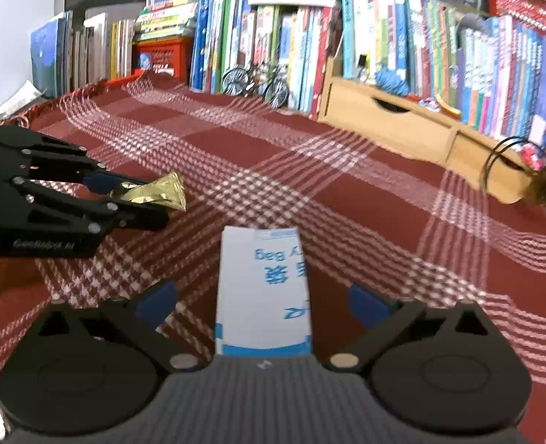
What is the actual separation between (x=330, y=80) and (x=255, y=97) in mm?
170

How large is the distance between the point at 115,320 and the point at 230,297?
0.369ft

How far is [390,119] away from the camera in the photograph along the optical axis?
1.423 feet

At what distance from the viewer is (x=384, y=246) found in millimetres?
236

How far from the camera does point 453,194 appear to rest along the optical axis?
328mm

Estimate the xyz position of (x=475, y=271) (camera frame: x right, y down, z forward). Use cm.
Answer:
(20.2, 5.1, 21.7)

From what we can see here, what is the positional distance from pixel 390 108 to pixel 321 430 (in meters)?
0.50

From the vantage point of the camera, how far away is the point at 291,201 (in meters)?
0.27

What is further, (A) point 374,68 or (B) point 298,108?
(B) point 298,108

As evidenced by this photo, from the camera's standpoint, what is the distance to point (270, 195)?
10.87 inches

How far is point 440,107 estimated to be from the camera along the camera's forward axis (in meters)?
0.39

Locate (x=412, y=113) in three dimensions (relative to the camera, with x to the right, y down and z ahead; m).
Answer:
(0.245, -0.186, 0.409)

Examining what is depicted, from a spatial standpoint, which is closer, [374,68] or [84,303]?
[84,303]

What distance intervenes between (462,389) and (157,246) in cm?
21.4

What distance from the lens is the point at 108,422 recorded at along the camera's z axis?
0.03m

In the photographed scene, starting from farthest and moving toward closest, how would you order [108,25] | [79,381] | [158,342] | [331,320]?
1. [108,25]
2. [331,320]
3. [158,342]
4. [79,381]

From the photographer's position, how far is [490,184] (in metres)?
0.36
